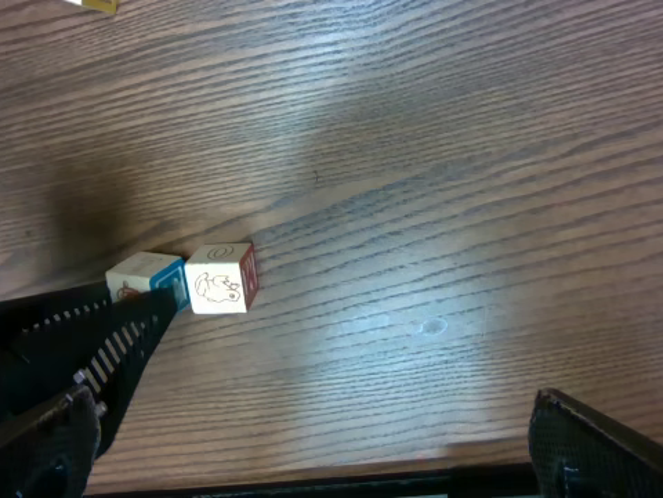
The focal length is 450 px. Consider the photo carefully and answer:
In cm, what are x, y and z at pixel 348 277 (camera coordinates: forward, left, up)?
(25.9, -1.0, -1.6)

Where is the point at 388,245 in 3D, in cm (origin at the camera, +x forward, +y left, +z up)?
(25.0, -3.1, 0.2)

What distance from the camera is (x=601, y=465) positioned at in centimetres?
7.5

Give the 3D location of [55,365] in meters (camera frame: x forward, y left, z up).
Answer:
(0.171, 0.109, -0.046)

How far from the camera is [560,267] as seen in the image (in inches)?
9.70

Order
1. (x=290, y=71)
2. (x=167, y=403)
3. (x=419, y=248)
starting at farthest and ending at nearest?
(x=167, y=403)
(x=419, y=248)
(x=290, y=71)

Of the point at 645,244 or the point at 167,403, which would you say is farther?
the point at 167,403

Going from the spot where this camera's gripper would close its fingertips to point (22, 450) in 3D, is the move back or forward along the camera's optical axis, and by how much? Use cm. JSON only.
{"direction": "back", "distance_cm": 2.6}

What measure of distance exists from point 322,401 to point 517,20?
23.9 cm

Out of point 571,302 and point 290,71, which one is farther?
point 571,302

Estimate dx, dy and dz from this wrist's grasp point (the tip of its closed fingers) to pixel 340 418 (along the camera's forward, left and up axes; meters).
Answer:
(0.202, -0.010, -0.077)

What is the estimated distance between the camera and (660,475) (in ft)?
0.207

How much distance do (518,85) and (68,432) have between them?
0.222m

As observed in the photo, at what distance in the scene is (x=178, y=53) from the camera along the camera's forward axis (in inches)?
8.72

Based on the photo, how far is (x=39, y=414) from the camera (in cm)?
7.5

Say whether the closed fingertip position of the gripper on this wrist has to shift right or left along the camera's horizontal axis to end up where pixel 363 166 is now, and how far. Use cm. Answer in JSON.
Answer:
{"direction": "right", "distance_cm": 2.1}

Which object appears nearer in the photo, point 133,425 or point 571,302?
point 571,302

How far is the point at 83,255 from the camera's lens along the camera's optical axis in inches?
10.57

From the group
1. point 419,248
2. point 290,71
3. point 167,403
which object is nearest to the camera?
point 290,71

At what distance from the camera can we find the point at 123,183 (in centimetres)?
24.9

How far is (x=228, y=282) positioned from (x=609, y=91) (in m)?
0.206

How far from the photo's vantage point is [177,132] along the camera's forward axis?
23.6 centimetres

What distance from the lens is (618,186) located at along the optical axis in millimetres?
228

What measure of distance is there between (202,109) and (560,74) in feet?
0.575

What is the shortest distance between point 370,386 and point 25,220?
23.6 centimetres

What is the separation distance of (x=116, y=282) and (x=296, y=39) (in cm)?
15.7

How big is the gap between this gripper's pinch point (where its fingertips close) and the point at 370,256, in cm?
16.3
